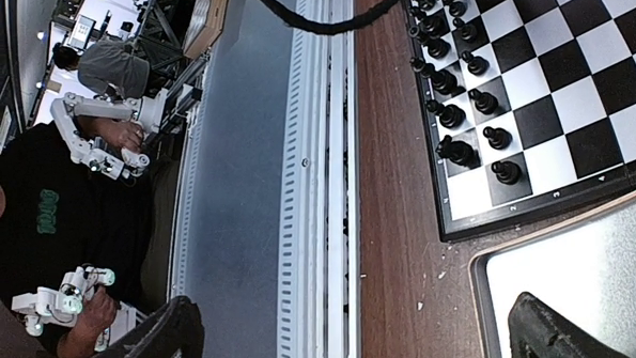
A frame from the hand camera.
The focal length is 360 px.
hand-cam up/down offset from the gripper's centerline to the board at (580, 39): 2.3 in up
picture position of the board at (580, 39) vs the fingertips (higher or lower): higher
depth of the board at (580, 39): 8.4 in
